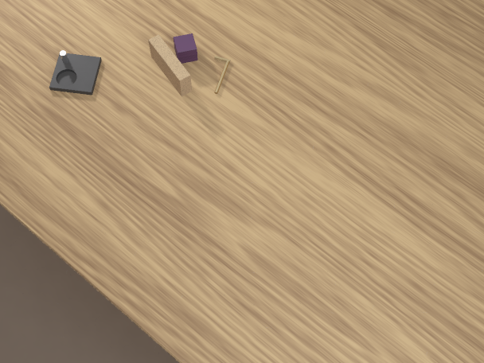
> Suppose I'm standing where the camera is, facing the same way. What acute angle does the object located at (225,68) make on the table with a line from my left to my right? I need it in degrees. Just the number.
73
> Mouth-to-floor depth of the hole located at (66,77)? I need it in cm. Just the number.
0.6
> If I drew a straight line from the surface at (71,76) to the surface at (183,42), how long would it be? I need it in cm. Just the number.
21.4
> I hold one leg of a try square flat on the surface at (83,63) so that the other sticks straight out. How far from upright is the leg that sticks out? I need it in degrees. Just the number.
0
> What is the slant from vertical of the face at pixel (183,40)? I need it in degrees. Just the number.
90
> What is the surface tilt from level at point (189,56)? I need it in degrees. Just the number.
90
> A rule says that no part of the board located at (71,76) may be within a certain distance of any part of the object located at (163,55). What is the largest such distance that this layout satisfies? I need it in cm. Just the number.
9.1
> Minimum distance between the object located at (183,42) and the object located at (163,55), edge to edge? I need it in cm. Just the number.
1.1
